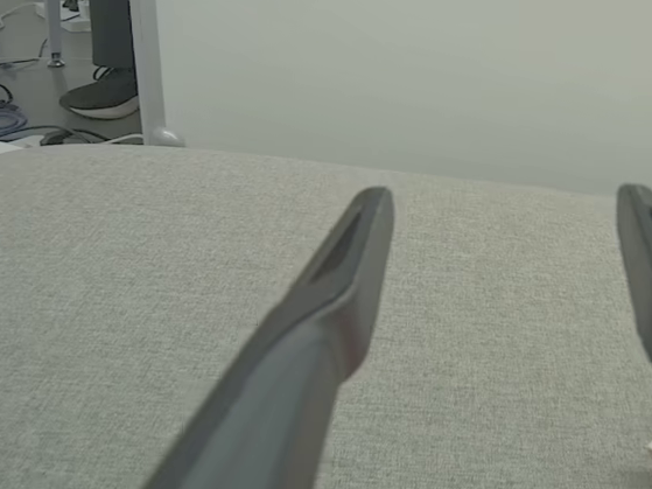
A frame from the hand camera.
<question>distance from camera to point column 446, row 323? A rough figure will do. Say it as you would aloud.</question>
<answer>Thirty-one centimetres.</answer>
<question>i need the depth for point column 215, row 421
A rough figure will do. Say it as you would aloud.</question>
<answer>Seven centimetres.</answer>
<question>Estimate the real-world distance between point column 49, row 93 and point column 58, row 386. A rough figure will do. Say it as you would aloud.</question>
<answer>One hundred thirty-three centimetres.</answer>
